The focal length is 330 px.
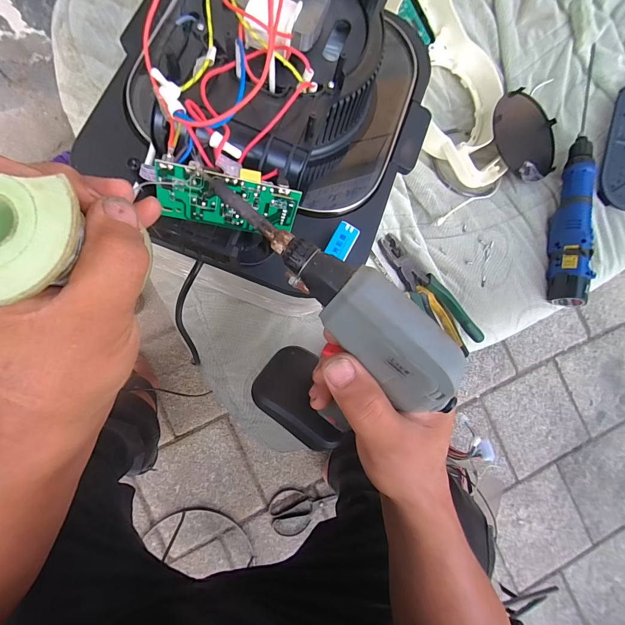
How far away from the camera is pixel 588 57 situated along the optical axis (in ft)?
1.77

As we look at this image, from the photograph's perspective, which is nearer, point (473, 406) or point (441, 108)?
point (441, 108)

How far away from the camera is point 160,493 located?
0.79 m

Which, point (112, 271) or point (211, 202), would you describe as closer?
point (112, 271)

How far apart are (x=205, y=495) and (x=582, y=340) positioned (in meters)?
1.06

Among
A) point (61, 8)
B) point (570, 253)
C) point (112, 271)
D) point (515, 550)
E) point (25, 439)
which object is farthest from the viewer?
point (515, 550)

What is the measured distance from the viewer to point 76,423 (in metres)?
0.17

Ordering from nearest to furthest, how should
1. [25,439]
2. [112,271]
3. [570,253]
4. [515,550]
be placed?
[112,271], [25,439], [570,253], [515,550]

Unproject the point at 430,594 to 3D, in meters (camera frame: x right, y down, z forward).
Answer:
(0.096, 0.229, 0.271)

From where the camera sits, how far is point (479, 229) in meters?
0.52

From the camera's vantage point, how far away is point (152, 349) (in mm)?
808

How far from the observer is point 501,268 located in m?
0.51

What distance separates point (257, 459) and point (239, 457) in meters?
0.04

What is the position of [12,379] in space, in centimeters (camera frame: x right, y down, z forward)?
(-13.7, 3.0, 15.2)

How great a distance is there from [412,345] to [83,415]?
17.4 centimetres

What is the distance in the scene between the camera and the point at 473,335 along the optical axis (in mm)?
474

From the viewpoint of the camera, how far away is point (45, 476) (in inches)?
7.55

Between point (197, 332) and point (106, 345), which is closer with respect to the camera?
point (106, 345)

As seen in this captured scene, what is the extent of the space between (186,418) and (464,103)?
866mm

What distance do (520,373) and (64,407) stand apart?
101.5cm

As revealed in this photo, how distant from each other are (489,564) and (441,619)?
4.99 inches

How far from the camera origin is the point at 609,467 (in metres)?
0.90

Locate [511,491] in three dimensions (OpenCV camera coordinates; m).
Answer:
(0.530, 0.476, 0.887)
